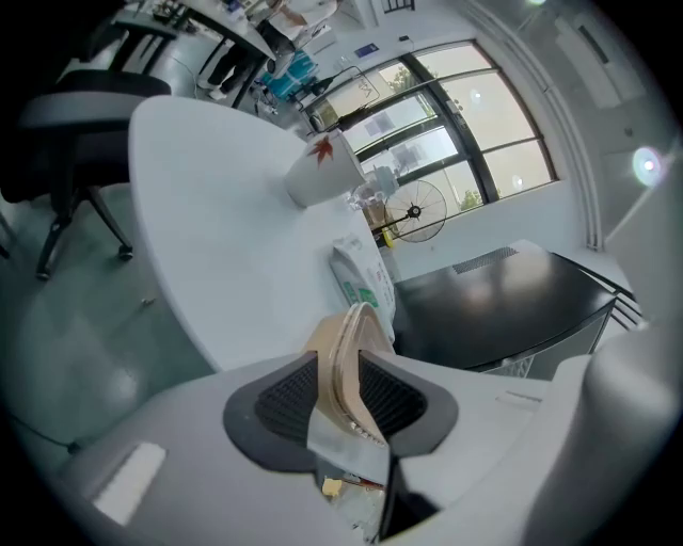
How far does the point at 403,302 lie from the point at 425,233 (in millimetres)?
2459

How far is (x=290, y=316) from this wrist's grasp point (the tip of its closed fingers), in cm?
6.9

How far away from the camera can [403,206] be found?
2.535m

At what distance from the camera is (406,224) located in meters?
2.520

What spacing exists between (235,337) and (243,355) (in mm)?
14

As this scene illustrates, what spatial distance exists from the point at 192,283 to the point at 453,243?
10.010 feet

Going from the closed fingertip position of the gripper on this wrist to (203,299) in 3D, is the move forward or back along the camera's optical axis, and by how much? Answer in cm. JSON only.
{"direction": "back", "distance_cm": 2.8}

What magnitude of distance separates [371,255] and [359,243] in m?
0.031

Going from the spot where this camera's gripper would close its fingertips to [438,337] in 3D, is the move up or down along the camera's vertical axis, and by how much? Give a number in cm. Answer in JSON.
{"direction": "down", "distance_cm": 6.6}

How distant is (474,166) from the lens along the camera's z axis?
6.685ft

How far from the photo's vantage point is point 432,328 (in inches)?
11.50

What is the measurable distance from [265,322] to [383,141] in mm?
3532

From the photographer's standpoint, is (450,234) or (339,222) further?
(450,234)

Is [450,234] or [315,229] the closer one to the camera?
[315,229]

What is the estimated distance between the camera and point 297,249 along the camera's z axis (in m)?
0.187

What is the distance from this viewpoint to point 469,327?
0.813 feet

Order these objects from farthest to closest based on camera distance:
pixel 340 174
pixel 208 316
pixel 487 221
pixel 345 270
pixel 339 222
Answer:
1. pixel 487 221
2. pixel 339 222
3. pixel 345 270
4. pixel 340 174
5. pixel 208 316

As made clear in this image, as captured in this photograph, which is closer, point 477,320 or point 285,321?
point 285,321

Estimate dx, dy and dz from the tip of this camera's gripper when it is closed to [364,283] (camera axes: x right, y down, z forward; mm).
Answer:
(24, -41, 124)

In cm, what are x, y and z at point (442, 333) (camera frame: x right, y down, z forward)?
(19.1, 11.3, 27.0)

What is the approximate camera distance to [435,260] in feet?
8.392

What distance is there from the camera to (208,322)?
81 mm

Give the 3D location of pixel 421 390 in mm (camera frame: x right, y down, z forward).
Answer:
(33, 49, 55)

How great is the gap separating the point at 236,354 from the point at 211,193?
0.126m

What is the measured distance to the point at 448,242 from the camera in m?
2.397

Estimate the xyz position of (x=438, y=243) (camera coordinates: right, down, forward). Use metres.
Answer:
(1.618, -0.521, 2.473)

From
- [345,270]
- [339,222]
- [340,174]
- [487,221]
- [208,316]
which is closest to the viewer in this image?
[208,316]
